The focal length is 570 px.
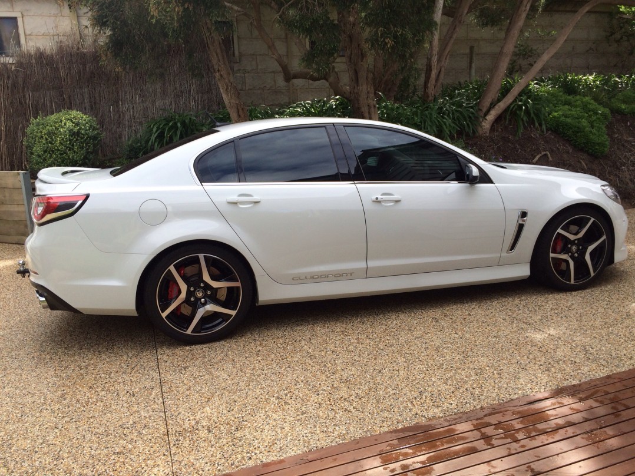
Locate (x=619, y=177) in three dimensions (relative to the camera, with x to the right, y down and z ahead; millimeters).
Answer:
(4957, -1001, 9281)

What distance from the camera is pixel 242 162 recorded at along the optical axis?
4102 millimetres

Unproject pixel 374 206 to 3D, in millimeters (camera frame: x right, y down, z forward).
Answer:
(429, -235, 4223)

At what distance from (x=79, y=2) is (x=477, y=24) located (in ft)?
25.5

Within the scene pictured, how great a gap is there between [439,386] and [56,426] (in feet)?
7.07

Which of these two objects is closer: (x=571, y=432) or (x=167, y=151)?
(x=571, y=432)

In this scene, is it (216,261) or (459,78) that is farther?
(459,78)

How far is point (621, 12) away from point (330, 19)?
10945 mm

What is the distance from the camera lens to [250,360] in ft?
12.4

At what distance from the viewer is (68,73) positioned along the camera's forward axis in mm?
9359

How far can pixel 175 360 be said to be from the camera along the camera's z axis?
380 centimetres

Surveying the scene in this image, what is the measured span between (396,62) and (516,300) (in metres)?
3.54

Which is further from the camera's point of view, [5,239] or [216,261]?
[5,239]

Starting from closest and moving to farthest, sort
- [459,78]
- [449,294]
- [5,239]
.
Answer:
[449,294] < [5,239] < [459,78]

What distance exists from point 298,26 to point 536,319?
389 centimetres

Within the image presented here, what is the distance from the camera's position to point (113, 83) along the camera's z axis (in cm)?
952

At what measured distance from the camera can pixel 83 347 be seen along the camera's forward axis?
4.09 metres

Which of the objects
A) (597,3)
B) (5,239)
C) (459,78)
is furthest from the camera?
(459,78)

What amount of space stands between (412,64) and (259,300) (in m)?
3.93

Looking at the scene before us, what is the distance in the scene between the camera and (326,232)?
4.12 meters

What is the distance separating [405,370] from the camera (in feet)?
11.6

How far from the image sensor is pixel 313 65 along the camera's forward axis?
6363 millimetres

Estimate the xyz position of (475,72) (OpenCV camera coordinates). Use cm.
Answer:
(372, -390, 1334)
